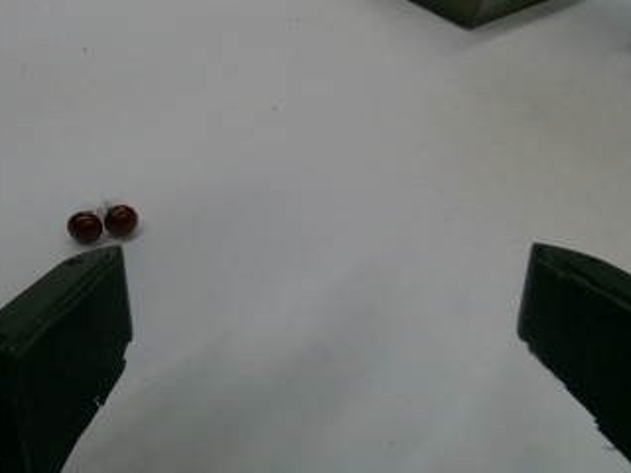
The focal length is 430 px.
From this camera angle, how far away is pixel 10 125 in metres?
0.18

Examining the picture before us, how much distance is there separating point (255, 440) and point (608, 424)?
8.1 centimetres

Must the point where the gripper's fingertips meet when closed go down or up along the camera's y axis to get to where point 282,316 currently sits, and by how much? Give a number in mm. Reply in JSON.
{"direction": "down", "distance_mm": 19}

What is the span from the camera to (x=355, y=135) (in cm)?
21.8

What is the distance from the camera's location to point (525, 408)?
13.9 centimetres

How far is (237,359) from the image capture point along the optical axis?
0.13m

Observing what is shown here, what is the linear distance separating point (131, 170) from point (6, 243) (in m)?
0.05

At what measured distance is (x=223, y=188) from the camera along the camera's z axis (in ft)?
0.58

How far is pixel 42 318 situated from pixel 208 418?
2.80 inches

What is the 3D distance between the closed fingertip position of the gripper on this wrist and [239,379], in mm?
44

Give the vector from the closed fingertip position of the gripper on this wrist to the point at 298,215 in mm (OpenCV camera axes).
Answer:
(-7, -16, 61)

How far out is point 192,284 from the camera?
0.14 m

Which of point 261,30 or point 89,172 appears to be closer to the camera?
point 89,172

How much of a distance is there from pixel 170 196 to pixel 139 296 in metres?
0.05

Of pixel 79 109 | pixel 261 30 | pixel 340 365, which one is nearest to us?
pixel 340 365

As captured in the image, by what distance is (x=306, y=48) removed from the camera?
0.27 meters

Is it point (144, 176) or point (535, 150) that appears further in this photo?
point (535, 150)

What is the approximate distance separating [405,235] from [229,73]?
135mm

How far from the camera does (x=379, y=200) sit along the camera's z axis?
190mm

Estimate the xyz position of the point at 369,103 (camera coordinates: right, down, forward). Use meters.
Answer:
(0.029, -0.074, 0.240)

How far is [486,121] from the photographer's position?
0.819 feet

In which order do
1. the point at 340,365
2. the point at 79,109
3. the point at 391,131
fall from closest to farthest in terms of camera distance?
1. the point at 340,365
2. the point at 79,109
3. the point at 391,131

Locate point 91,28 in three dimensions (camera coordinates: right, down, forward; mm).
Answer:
(-132, -123, 241)

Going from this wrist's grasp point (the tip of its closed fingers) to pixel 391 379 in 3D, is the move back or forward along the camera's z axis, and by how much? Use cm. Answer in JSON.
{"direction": "forward", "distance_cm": 2.3}

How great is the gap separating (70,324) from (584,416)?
15.2cm

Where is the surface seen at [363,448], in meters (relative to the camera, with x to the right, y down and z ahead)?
(0.013, 0.060, 0.121)

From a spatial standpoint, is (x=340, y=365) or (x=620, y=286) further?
(x=340, y=365)
